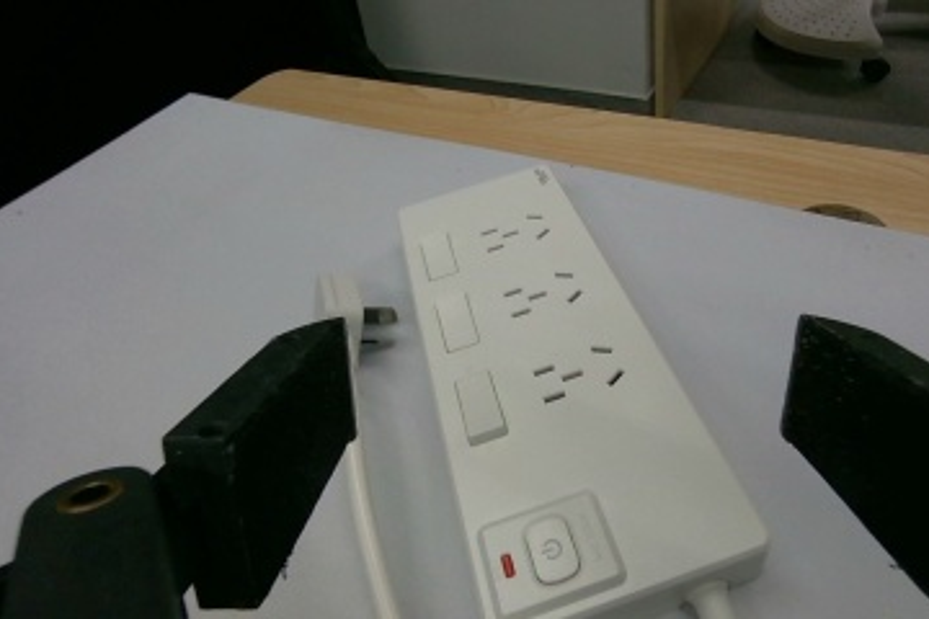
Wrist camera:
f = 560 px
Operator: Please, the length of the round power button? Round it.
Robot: 2 cm.
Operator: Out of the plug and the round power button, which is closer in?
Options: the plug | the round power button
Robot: the round power button
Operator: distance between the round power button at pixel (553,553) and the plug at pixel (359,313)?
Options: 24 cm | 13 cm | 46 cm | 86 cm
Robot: 13 cm
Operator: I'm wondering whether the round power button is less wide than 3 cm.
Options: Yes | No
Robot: Yes
